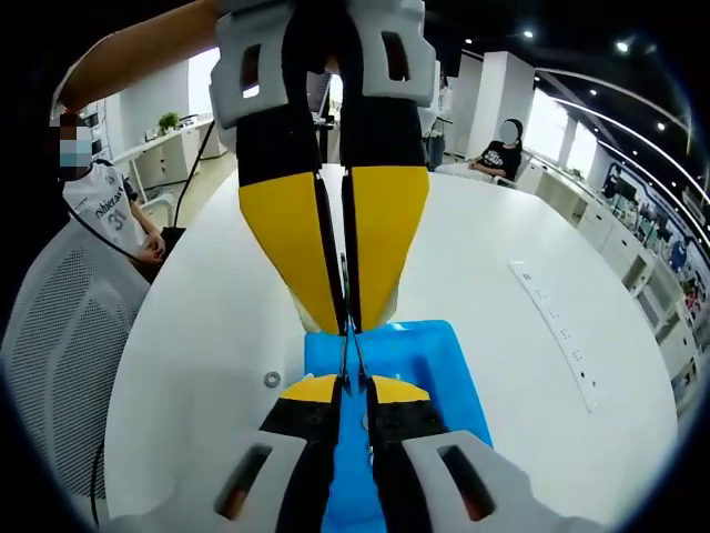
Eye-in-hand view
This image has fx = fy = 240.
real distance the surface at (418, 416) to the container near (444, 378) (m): 0.13
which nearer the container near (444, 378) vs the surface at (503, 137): container near (444, 378)
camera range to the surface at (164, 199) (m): 0.71
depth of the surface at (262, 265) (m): 0.29
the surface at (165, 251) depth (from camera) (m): 0.61
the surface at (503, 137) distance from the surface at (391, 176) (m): 2.37
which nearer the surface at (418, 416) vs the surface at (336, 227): surface at (418, 416)
